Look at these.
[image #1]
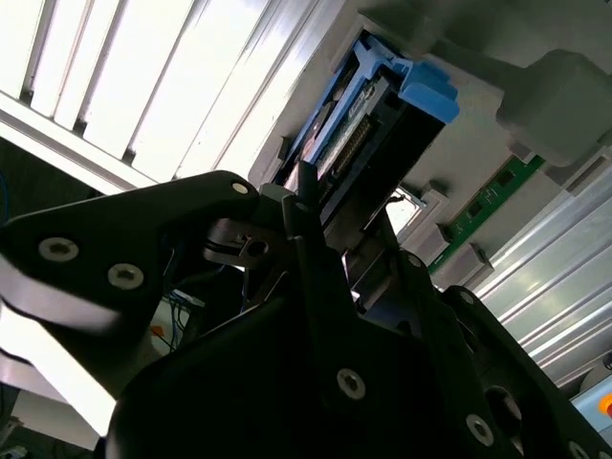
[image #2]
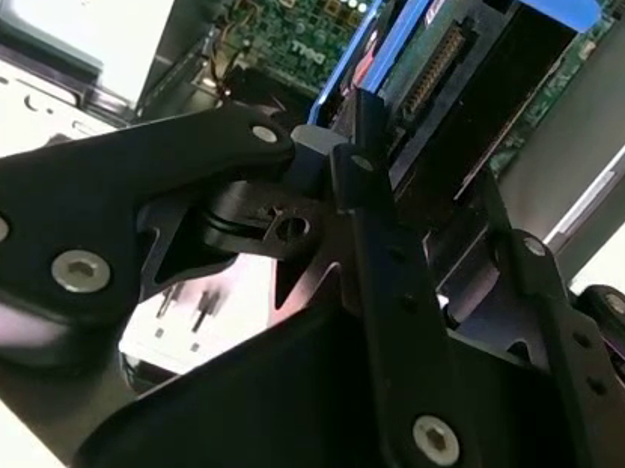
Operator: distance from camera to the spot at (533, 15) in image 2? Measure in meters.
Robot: approx. 0.114 m
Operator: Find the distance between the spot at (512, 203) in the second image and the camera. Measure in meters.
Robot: approx. 0.430 m
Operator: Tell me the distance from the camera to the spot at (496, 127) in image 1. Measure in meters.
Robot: approx. 0.255 m
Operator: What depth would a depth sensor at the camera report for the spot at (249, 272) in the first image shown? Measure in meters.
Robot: approx. 0.116 m
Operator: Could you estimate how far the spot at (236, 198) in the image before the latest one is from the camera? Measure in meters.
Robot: approx. 0.104 m
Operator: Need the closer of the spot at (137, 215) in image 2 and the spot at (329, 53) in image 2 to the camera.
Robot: the spot at (137, 215) in image 2
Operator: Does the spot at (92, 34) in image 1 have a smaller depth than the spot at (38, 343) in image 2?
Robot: nope
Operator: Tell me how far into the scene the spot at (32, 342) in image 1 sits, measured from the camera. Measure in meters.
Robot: approx. 0.066 m
